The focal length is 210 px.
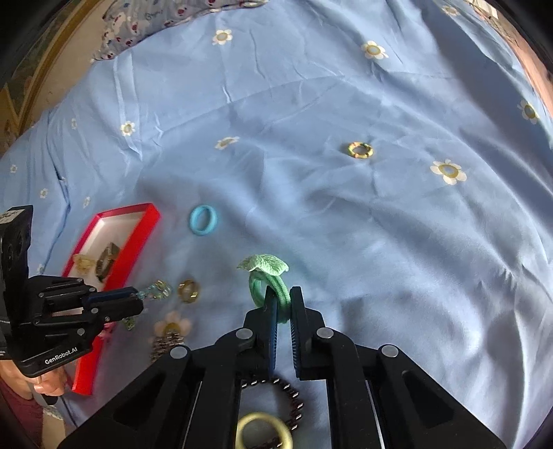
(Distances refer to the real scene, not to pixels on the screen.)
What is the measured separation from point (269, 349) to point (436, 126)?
367 mm

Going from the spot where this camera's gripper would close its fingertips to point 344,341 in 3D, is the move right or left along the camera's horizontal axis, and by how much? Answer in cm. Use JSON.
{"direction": "right", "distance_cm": 2.4}

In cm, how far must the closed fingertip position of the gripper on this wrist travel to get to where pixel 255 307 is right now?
3.3

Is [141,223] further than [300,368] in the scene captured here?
Yes

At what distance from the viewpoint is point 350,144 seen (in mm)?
240

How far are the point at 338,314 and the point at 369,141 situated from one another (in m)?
0.218

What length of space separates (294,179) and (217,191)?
0.088 meters

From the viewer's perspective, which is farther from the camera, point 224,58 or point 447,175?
point 224,58

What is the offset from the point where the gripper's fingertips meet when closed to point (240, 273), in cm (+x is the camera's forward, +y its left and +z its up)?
(4.5, 3.5, 0.6)

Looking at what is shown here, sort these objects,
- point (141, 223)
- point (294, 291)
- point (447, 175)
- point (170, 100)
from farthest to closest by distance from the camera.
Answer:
point (170, 100) → point (141, 223) → point (447, 175) → point (294, 291)

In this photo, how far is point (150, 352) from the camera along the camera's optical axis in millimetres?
146

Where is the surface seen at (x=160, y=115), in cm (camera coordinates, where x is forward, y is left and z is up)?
(39.2, 29.3, 29.5)

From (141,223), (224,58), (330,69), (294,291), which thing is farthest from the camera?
(224,58)

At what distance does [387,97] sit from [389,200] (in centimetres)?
24.1

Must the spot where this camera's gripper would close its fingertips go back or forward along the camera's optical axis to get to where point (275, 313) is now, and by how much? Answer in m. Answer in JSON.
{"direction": "back", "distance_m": 0.034}

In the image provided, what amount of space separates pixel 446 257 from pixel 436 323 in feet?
0.161

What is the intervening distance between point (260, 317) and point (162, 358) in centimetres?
4.8

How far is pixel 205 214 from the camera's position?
0.226 meters

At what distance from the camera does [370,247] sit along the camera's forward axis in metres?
0.146

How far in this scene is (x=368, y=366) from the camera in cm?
6.4

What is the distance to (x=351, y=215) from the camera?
170 millimetres

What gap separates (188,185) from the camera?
0.870ft

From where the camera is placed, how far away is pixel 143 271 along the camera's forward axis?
0.704 ft

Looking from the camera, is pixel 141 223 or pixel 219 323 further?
pixel 141 223

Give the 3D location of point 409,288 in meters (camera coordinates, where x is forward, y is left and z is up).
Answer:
(0.119, -0.084, -0.034)

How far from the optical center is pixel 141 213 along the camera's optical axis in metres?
0.281

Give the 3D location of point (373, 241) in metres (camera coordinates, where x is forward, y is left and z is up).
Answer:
(0.148, -0.069, -0.004)
